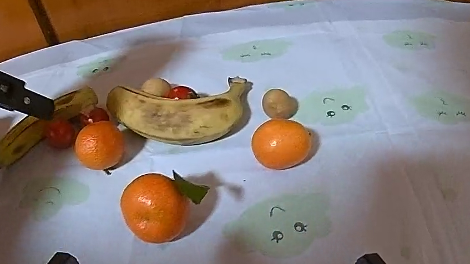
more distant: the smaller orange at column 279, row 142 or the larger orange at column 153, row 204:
The smaller orange
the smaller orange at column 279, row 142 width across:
1.6 in
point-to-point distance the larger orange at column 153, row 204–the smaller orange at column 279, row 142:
3.5 in
